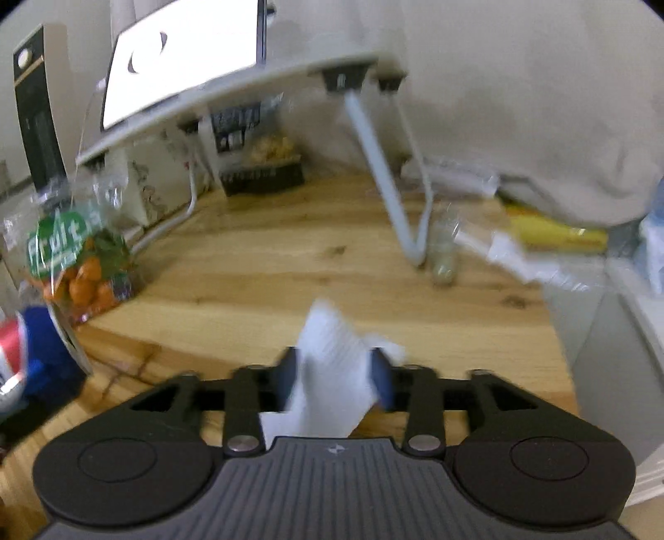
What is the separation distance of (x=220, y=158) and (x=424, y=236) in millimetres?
519

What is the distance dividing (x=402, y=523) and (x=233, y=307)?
0.28m

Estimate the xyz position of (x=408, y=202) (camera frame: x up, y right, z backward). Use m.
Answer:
(0.121, 0.112, -0.448)

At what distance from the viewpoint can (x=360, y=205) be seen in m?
0.47

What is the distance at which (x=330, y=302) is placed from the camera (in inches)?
10.68

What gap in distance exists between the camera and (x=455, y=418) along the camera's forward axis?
0.14 metres

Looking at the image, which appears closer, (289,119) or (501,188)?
(501,188)

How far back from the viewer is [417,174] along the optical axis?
0.47m

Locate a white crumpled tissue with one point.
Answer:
[332,374]

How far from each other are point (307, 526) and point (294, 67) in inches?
10.01

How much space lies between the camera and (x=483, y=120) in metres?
0.45

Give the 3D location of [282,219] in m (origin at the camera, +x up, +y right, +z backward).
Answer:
(0.098, -0.081, -0.472)

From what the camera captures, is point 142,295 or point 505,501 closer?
point 505,501

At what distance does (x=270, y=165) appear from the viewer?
57.8 centimetres

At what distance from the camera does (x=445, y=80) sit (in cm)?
42.7

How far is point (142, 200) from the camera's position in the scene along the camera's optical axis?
55.6 centimetres

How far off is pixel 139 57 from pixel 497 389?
1.512 ft

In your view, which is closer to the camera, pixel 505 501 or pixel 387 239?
pixel 505 501
